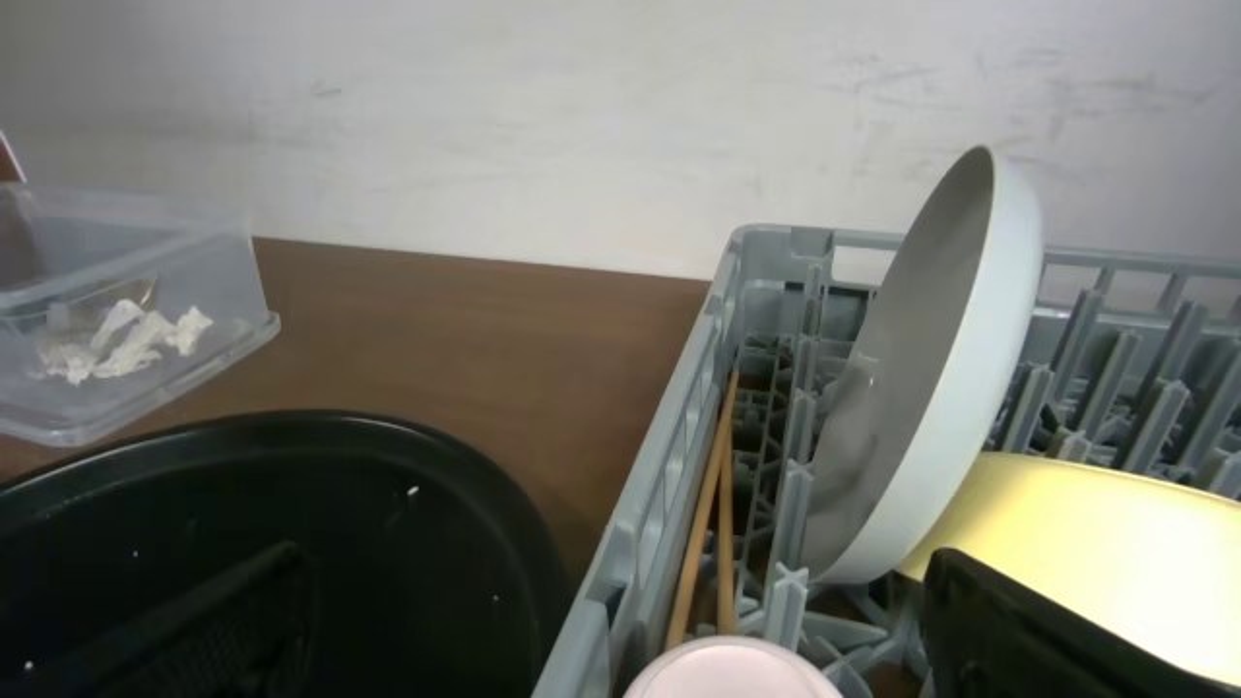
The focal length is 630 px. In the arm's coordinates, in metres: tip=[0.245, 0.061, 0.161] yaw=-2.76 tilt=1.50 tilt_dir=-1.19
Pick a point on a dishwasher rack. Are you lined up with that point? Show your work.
Dishwasher rack: at (1121, 398)
Going straight down, the gripper lands: below the image
Error right in the image ≈ 0.303 m
Error up in the image ≈ 0.252 m
Image right, in the arm's axes = (cos(yaw), sin(yaw)) = (cos(-2.76), sin(-2.76)) = (-0.928, -0.372)
Image up, in the arm's axes = (-sin(yaw), cos(yaw)) = (0.372, -0.928)
Move = error right × image right + error up × image up = 0.303 × (-0.928, -0.372) + 0.252 × (0.372, -0.928) = (-0.187, -0.347) m
New position = tip + move = (0.245, 0.061) + (-0.187, -0.347) = (0.058, -0.286) m
Distance to move = √((-0.187)² + (-0.347)²) = 0.394 m
Lined up (within 0.02 m)? 0.394 ≥ 0.02, so no
